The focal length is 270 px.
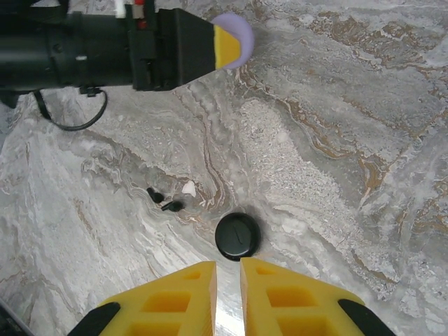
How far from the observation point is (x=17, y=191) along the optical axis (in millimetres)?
532

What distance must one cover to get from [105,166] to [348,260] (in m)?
0.353

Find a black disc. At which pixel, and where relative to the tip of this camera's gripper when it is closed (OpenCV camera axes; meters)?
(237, 236), offset (0.012, 0.032, 0.178)

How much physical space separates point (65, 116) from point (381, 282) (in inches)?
21.28

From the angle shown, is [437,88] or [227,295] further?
[227,295]

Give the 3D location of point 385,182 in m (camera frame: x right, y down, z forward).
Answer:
(0.140, 0.012, 0.236)

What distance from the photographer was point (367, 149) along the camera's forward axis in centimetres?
24.8

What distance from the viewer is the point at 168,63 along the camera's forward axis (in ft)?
0.699

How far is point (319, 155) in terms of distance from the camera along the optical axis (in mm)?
268

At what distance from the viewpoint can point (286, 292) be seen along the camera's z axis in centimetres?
7.1

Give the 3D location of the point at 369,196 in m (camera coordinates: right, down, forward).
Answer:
(0.128, 0.024, 0.240)

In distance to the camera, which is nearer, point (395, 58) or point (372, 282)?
point (372, 282)

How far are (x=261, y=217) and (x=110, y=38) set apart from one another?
21.0cm

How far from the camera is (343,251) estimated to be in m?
0.242

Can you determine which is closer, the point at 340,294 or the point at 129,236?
the point at 340,294

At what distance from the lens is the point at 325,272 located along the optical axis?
0.806 feet

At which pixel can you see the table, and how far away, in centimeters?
[336, 140], 26.3 centimeters

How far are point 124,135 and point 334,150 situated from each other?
0.983ft

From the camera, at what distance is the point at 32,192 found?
50.4 cm
